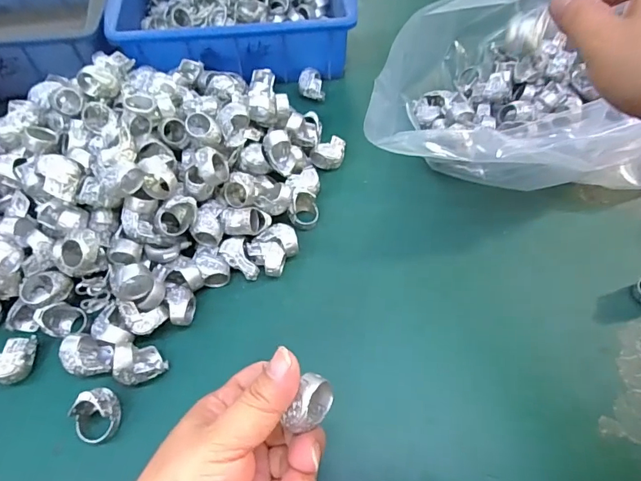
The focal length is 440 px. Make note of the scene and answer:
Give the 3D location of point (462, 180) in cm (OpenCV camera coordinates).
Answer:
(12.9, -5.5, 40.1)

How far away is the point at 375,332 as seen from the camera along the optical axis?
0.335 meters

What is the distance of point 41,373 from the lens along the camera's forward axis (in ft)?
1.032

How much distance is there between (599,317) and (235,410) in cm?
29.0

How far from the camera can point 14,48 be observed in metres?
0.422

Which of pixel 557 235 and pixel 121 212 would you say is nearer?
pixel 121 212

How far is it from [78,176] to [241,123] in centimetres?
13.4

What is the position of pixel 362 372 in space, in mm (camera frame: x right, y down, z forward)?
(31, 96, 322)

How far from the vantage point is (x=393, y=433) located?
298mm

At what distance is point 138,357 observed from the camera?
0.313 meters

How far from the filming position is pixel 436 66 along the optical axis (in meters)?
0.453

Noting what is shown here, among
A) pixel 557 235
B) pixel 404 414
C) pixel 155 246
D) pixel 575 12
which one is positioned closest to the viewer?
pixel 575 12

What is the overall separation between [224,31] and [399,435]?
1.275ft

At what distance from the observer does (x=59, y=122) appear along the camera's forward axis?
1.244 ft

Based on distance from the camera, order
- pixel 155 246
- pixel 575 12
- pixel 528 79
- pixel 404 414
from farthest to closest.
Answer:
pixel 528 79 > pixel 155 246 > pixel 404 414 > pixel 575 12

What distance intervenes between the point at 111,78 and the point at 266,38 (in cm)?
15.3

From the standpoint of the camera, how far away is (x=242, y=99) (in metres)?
0.379

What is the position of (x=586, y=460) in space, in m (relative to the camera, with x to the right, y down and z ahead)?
(0.173, 0.143, 0.286)

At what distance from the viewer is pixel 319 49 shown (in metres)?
0.449

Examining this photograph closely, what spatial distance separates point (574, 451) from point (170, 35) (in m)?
0.478

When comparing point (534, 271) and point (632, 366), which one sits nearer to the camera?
point (632, 366)

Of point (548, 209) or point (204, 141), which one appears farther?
point (548, 209)

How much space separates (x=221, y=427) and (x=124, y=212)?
195 mm
